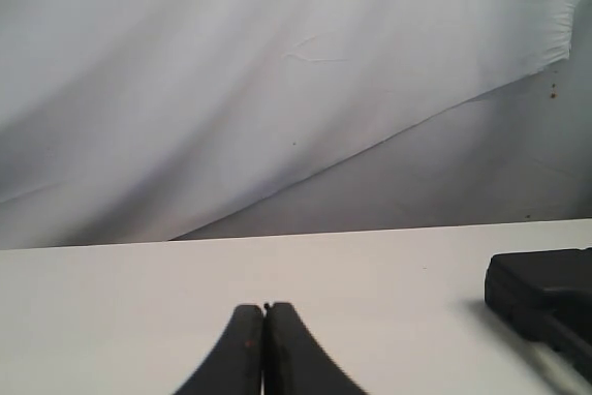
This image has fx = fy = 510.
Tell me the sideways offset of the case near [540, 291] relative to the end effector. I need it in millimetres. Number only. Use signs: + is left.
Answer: -253
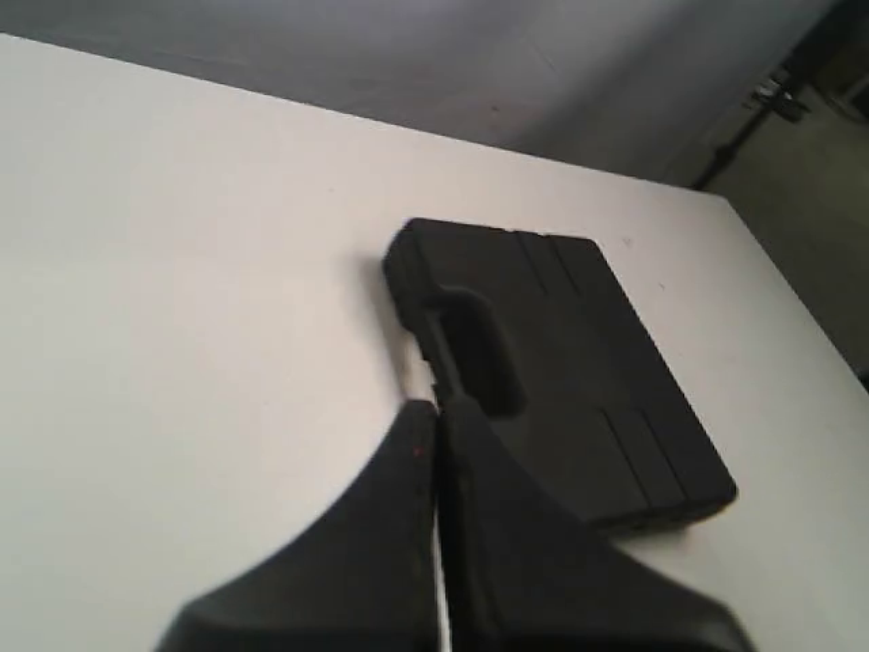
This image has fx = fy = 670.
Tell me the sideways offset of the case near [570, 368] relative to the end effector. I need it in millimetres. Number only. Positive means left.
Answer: -104
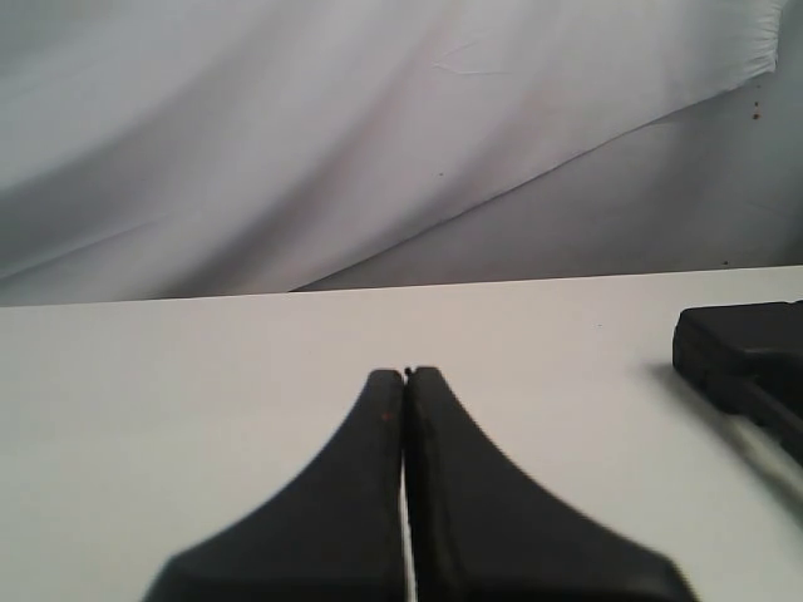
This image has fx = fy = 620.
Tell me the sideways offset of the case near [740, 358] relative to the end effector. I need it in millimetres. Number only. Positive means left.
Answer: -253
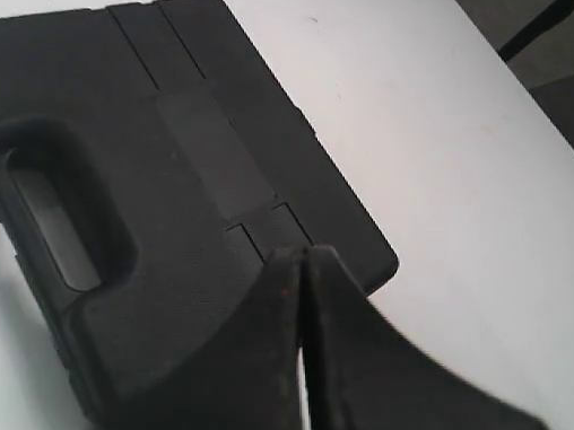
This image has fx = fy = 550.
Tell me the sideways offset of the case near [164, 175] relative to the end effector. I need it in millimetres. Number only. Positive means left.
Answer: 83
